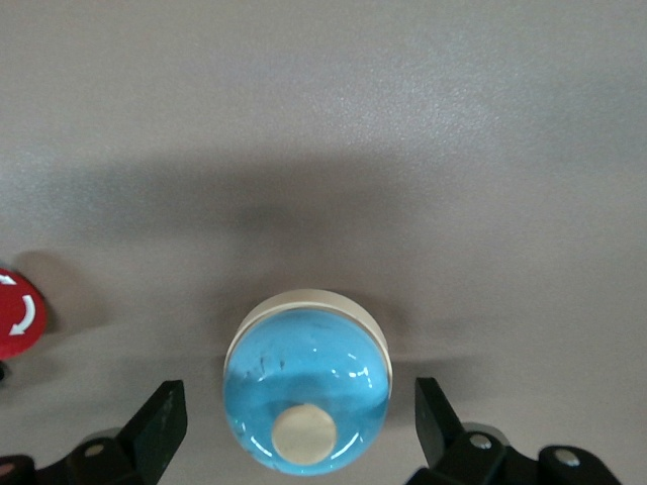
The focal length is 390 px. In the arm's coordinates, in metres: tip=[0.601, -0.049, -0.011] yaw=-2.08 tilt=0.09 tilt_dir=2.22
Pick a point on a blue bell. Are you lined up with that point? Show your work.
Blue bell: at (306, 390)
Spot straight below the gripper: (300, 386)
Gap right in the image ~ 0.007 m
Gap up in the image ~ 0.023 m
Image right, in the arm's axes = (cos(yaw), sin(yaw)) = (cos(-2.08), sin(-2.08)) = (-0.487, -0.873)
Image up, in the arm's axes = (-sin(yaw), cos(yaw)) = (0.873, -0.487)
Move = gap right * image right + gap up * image up = 0.007 * (-0.487, -0.873) + 0.023 * (0.873, -0.487) = (0.017, -0.017) m
New position = tip + move = (0.601, -0.049) + (0.017, -0.017) = (0.618, -0.066) m
Length of the move = sqrt(0.017**2 + (-0.017)**2) = 0.024 m
Lined up (within 0.02 m)? 0.024 >= 0.02, so no
